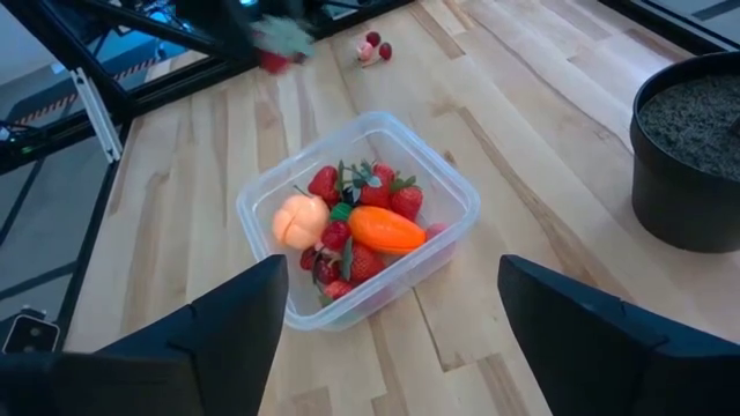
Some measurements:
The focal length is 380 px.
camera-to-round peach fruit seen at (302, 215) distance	34.2 cm
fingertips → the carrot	20.9 cm
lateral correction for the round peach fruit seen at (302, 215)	left
